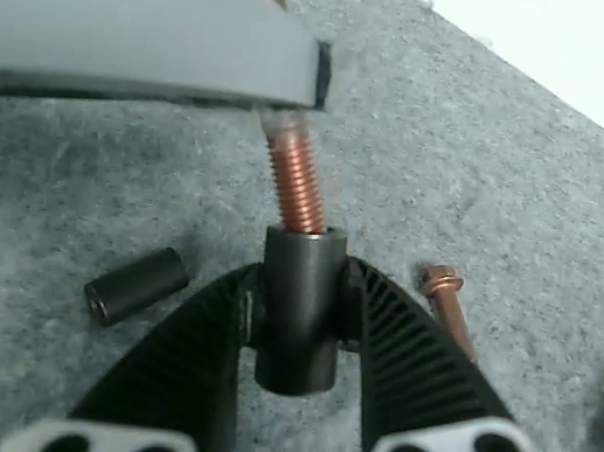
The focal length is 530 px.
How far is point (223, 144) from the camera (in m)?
0.274
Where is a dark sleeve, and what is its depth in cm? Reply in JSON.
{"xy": [134, 285], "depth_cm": 19.4}
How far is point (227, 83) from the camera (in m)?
0.079
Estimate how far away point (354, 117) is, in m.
0.327
